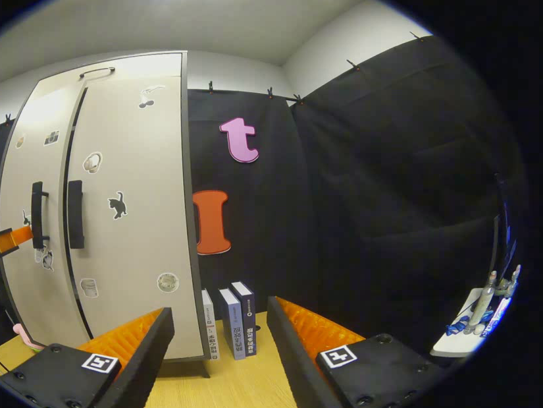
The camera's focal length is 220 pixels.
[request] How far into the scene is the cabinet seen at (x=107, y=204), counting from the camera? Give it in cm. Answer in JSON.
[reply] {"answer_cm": 31.8}
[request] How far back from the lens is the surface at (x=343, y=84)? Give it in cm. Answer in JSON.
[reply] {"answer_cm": 91.5}
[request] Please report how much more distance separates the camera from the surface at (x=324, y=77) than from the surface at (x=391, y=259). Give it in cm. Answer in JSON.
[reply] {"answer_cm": 64.6}
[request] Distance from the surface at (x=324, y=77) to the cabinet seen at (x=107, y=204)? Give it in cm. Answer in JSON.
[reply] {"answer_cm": 184.7}
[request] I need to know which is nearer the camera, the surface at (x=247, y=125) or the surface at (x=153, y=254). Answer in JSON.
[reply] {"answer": "surface at (x=153, y=254)"}
